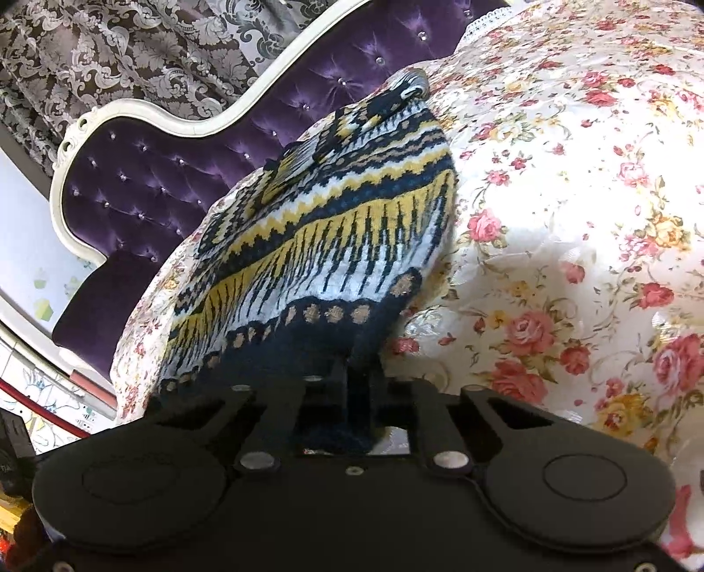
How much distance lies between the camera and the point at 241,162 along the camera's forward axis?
0.686 m

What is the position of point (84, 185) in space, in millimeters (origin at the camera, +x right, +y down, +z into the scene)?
(-746, -284, 638)

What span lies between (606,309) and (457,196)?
0.114 metres

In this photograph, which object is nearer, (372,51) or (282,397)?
(282,397)

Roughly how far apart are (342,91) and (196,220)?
19.21 inches

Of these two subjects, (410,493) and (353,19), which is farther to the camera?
(353,19)

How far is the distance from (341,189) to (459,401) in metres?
0.203

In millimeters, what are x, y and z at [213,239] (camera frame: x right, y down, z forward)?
(-208, -73, 443)

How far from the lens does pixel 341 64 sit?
502mm

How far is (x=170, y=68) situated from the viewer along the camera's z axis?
541 millimetres

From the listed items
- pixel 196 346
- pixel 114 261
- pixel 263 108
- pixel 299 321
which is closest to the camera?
pixel 299 321

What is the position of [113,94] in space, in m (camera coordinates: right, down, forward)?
(-0.668, -0.536, 0.595)

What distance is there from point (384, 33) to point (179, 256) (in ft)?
2.025

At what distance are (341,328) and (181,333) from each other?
0.791ft

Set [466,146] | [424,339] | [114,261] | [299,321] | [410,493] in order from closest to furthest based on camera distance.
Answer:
[410,493] < [424,339] < [299,321] < [466,146] < [114,261]

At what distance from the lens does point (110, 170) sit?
0.650 m

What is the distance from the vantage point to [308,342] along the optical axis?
16.6cm

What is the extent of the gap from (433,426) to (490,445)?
0.014 metres

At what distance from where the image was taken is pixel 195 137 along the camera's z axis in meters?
0.675

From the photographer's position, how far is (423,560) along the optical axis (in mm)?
34

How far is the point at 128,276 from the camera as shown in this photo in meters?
0.711

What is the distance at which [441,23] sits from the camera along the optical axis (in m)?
0.417
